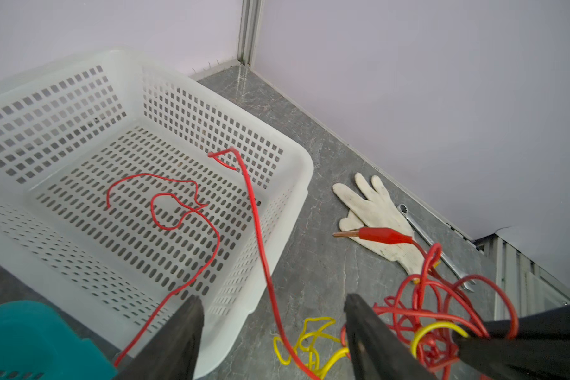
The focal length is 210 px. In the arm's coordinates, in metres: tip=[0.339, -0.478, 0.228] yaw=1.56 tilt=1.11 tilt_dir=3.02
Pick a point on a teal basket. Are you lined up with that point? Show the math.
Teal basket: at (20, 342)
Spot straight below the gripper: (240, 331)
Gap right in the picture ≈ -0.159 m
Gap up in the picture ≈ -0.006 m
Picture right, in the arm's axes = (cos(yaw), sin(yaw)) = (cos(1.56), sin(1.56)) = (0.011, 1.000)
Picture up, in the arm's axes = (-sin(yaw), cos(yaw)) = (-1.000, 0.011)
Move = gap right · picture right + gap up · picture up = -0.159 · (0.011, 1.000) + (-0.006) · (-1.000, 0.011) = (0.004, -0.159) m
Goal = tip + move = (0.339, -0.478) + (0.004, -0.159) = (0.343, -0.637) m
Length of the move = √(0.004² + (-0.159)²) = 0.159 m
Lined up (within 0.02 m)? 0.159 ≥ 0.02, so no
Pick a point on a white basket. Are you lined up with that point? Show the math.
White basket: at (98, 117)
Spot straight below the gripper: (240, 331)
Gap right in the picture ≈ -0.230 m
Gap up in the picture ≈ 0.259 m
Picture right, in the arm's axes = (cos(yaw), sin(yaw)) = (cos(1.56), sin(1.56)) = (0.011, 1.000)
Picture up, in the arm's axes = (-sin(yaw), cos(yaw)) = (-1.000, 0.011)
Move = gap right · picture right + gap up · picture up = -0.230 · (0.011, 1.000) + 0.259 · (-1.000, 0.011) = (-0.262, -0.227) m
Goal = tip + move = (0.339, -0.478) + (-0.262, -0.227) = (0.077, -0.705) m
Length of the move = √((-0.262)² + (-0.227)²) = 0.347 m
Lined up (within 0.02 m)? 0.347 ≥ 0.02, so no
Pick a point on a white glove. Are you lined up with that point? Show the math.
White glove: at (374, 211)
Spot straight below the gripper: (240, 331)
Gap right in the picture ≈ 0.240 m
Gap up in the picture ≈ 0.181 m
Picture right, in the arm's axes = (cos(yaw), sin(yaw)) = (cos(1.56), sin(1.56)) = (0.011, 1.000)
Picture up, in the arm's axes = (-sin(yaw), cos(yaw)) = (-1.000, 0.011)
Move = gap right · picture right + gap up · picture up = 0.240 · (0.011, 1.000) + 0.181 · (-1.000, 0.011) = (-0.178, 0.242) m
Goal = tip + move = (0.339, -0.478) + (-0.178, 0.242) = (0.161, -0.236) m
Length of the move = √((-0.178)² + 0.242²) = 0.300 m
Lined up (within 0.02 m)? 0.300 ≥ 0.02, so no
